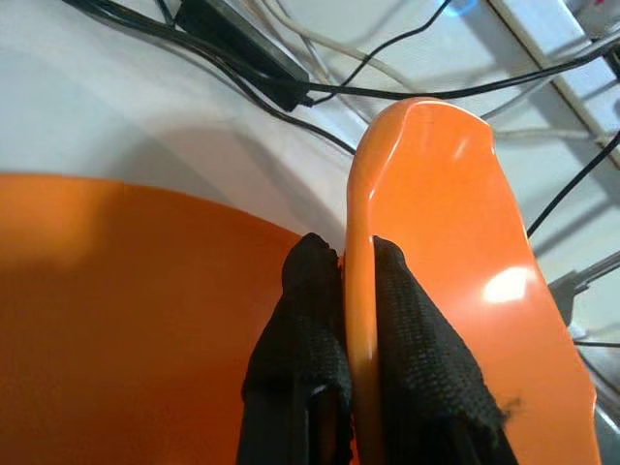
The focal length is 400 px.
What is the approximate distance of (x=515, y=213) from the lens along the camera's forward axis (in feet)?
0.626

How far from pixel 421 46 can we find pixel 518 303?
305 mm

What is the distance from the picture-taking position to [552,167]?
467 mm

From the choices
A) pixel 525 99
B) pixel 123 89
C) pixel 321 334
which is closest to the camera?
pixel 321 334

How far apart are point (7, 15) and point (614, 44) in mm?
485

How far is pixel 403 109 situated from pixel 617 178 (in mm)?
499

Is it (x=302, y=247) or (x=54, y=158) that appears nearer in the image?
(x=302, y=247)

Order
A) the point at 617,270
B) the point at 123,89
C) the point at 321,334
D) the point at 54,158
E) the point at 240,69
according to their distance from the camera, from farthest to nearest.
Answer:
the point at 617,270 > the point at 240,69 > the point at 123,89 > the point at 54,158 > the point at 321,334

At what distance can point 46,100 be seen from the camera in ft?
0.621

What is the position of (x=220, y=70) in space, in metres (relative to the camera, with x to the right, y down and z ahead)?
(-0.083, -0.150, 0.352)

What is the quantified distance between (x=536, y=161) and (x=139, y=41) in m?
0.440

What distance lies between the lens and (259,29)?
0.400 meters

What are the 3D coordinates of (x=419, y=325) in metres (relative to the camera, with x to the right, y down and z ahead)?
(0.017, 0.015, 0.063)

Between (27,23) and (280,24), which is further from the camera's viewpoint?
(280,24)

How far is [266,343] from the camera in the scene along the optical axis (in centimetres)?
6.3

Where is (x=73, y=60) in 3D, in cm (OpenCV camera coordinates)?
(-13.7, -10.0, 22.1)

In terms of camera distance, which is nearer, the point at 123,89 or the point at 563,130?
the point at 123,89

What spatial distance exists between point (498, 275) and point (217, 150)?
0.191m

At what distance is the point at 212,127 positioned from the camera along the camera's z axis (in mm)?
281

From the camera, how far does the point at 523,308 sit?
0.671 ft

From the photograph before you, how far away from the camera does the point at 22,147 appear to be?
16.1 cm

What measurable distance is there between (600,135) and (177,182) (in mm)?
448

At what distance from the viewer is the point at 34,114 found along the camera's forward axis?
0.179 meters
